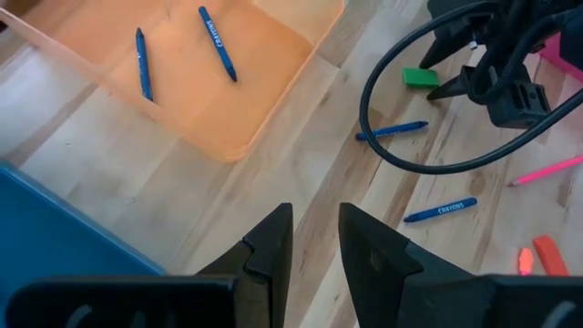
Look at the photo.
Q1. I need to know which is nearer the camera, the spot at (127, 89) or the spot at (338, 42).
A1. the spot at (127, 89)

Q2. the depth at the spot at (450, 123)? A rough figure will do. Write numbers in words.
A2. thirty-four centimetres

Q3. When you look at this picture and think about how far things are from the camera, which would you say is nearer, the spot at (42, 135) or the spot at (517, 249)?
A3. the spot at (42, 135)

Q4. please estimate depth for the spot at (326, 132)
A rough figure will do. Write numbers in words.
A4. thirty-one centimetres

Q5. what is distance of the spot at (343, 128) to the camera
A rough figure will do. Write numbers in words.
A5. thirty-one centimetres

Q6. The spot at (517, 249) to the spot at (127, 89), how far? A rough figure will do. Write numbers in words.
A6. forty-three centimetres

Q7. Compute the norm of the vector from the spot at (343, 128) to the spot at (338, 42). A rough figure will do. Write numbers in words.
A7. eleven centimetres

